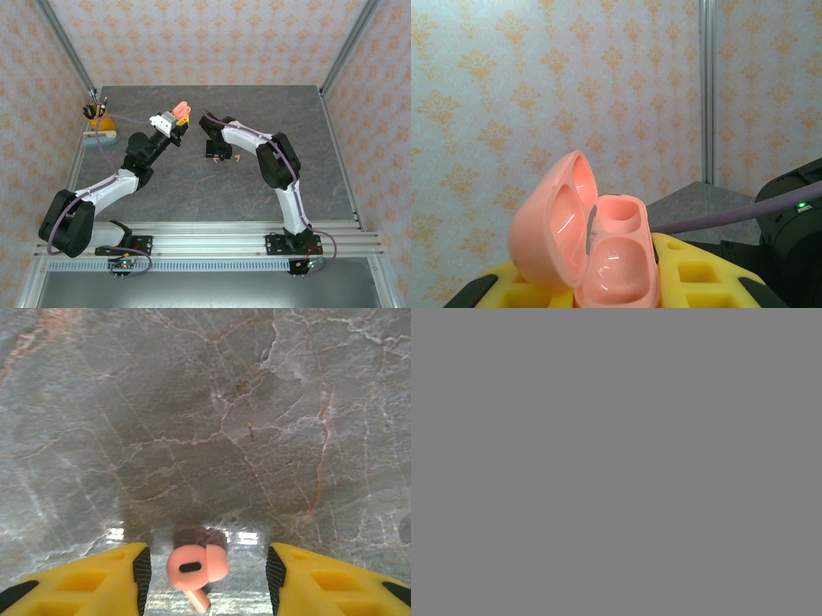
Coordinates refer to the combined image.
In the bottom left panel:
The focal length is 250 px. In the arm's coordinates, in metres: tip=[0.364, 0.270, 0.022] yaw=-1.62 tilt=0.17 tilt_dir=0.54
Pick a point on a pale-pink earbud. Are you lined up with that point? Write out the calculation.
Pale-pink earbud: pixel (192, 564)
Where the gripper would land: (209, 554)
Offset right in the image ≈ -0.005 m
Offset up in the image ≈ 0.002 m
Image right, in the arm's axes = (cos(yaw), sin(yaw)) = (cos(-1.62), sin(-1.62)) = (-0.049, -0.999)
Image up, in the arm's axes = (-sin(yaw), cos(yaw)) = (0.999, -0.049)
Move = offset right · image right + offset up · image up = -0.005 · (-0.049, -0.999) + 0.002 · (0.999, -0.049) = (0.002, 0.005) m
Goal = tip + move = (0.364, 0.270) + (0.002, 0.005) = (0.366, 0.275) m
Length of the move = √(0.002² + 0.005²) = 0.005 m
Lined up (within 0.02 m)? 0.005 < 0.02, so yes
